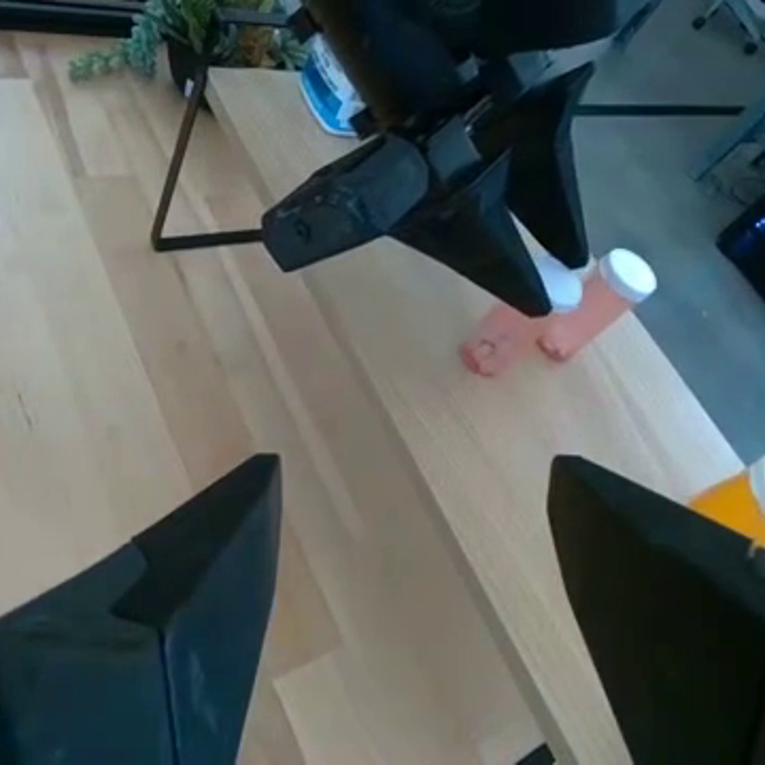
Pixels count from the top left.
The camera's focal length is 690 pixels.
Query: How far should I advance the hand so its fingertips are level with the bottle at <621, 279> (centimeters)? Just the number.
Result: 21.0
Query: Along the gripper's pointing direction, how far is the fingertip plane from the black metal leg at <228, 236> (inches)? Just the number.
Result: 16.8
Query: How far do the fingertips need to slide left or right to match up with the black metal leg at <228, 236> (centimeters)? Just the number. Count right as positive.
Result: -9.7
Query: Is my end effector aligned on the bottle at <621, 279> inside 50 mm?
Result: no
